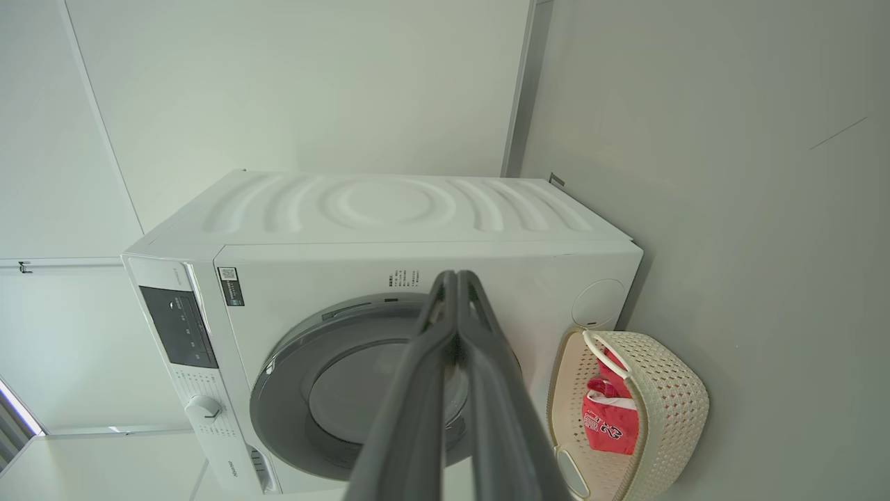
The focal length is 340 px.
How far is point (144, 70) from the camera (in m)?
0.735
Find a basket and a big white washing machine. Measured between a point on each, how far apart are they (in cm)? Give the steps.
Basket: at (607, 475), depth: about 57.5 cm
Big white washing machine: at (282, 273), depth: about 45.1 cm
Difference in the image plane: about 60.9 cm
Depth difference = 57.5 - 45.1 = 12.4 cm
Straight-line distance = sqrt(difference in the image plane^2 + depth difference^2) = sqrt(60.9^2 + 12.4^2) = 62.1 cm
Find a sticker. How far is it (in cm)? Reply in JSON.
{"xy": [230, 284], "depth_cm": 44.5}
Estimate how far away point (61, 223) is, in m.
0.838
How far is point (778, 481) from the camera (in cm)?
35.8
